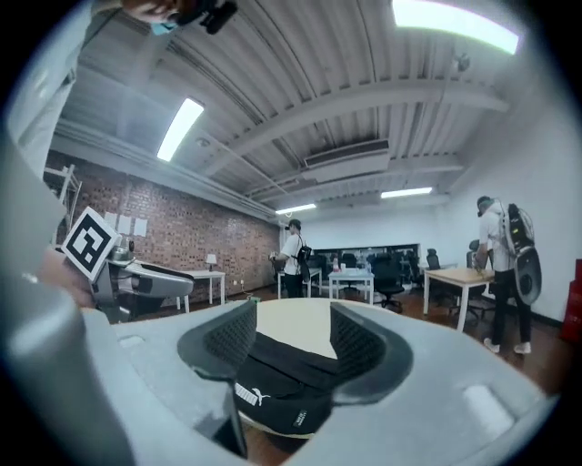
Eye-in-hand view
Give me the range from the camera to the spot at pixel <393, 247>. Give it in feet. Tell me briefly.

12.0 feet or so.

Find the depth of the spot at pixel <412, 158>. Give it in feet. Tell me briefly.

Somewhere near 6.9 feet.

What is the depth value of the spot at pixel <326, 329> (feet)? Tell me briefly.

Roughly 2.0 feet.

Work out whether the spot at pixel <307, 300> or the spot at pixel <350, 211> is the more distant one. Tell me briefly.

The spot at pixel <350, 211> is the more distant one.

What depth would a depth sensor at the camera report for the spot at pixel <189, 215> (feet)? Tell me briefly.

8.2 feet.

distance camera the spot at pixel <340, 246>
Give it in feet. Tell me briefly.

14.7 feet, roughly.

Tell me the distance between the spot at pixel <412, 158> and the spot at pixel <340, 246>. Give it in feet. Tell me briefly.

Around 10.6 feet.

